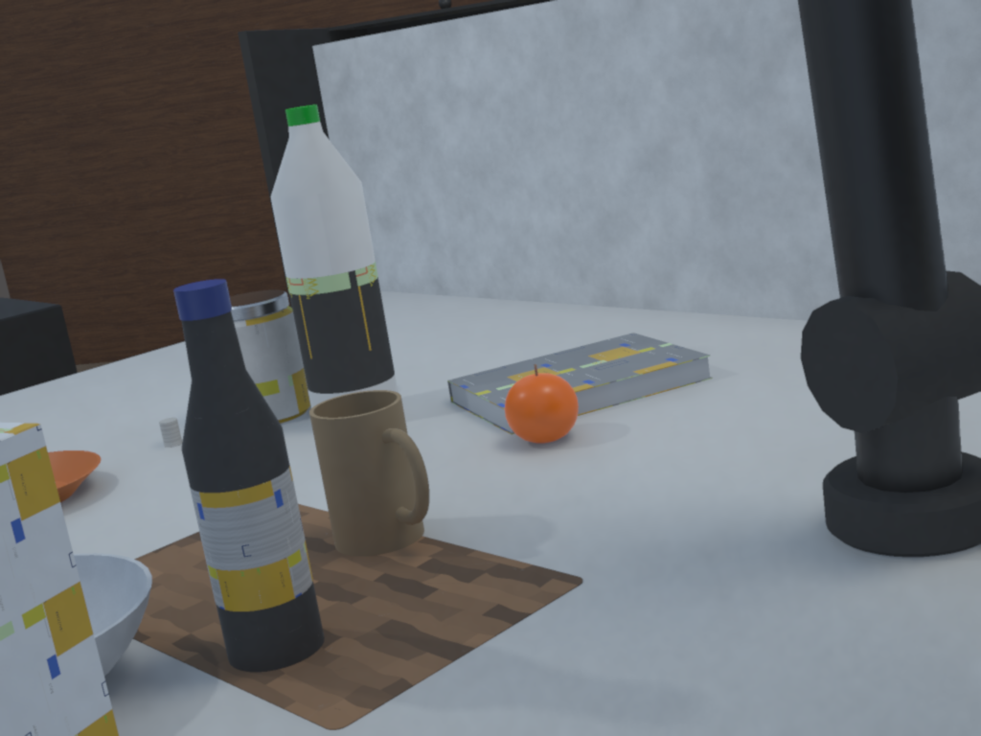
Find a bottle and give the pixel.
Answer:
(330, 265)

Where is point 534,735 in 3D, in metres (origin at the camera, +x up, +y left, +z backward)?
(-0.187, -0.022, -0.626)

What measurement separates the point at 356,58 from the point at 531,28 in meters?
0.37

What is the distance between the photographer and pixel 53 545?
583 mm

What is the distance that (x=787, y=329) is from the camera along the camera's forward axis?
1332mm

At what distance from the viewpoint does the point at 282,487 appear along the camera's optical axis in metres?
0.72

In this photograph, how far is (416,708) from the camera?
670mm

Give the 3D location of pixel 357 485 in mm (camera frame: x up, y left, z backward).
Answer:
(-83, 94, -873)

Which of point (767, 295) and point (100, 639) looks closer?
point (100, 639)

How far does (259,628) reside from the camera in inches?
28.72

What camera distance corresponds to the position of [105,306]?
484.5 cm

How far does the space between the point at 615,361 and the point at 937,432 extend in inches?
19.16

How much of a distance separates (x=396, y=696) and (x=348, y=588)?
161 mm

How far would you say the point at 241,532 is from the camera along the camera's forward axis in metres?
0.71

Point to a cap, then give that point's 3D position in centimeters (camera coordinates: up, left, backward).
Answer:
[171, 432], at (-6.5, 32.2, -124.1)

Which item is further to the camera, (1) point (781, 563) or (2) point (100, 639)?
(1) point (781, 563)

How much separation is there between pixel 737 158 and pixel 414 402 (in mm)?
452

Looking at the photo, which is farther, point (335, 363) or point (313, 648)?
point (335, 363)

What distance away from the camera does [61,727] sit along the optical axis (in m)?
0.59
